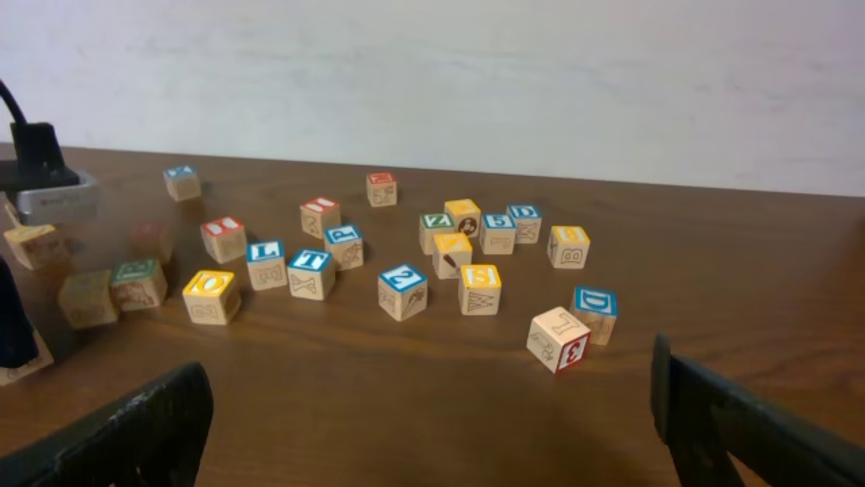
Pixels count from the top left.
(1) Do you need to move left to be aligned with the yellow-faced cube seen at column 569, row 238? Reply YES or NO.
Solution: NO
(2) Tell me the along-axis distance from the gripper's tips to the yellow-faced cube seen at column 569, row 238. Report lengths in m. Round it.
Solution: It's 0.30 meters.
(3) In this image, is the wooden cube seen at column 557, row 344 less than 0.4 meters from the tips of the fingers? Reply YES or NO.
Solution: YES
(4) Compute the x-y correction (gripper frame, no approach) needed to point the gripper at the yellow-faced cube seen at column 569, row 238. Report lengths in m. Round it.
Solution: It's 0.13 meters right and 0.10 meters down in the gripper's frame.
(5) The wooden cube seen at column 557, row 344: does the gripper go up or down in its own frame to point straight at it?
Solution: For pointing at the wooden cube seen at column 557, row 344, the required vertical shift in the gripper frame is down.
